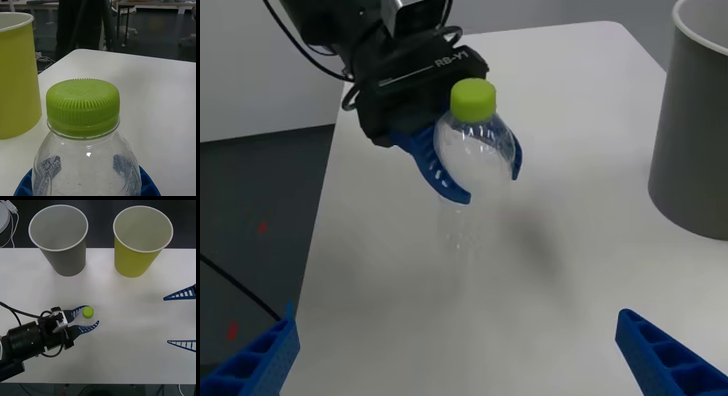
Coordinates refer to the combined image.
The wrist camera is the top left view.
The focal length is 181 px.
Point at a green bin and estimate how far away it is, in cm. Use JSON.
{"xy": [6, 82], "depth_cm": 33.0}
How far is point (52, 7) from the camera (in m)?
2.28
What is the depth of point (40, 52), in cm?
285.3
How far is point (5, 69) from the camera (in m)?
0.32
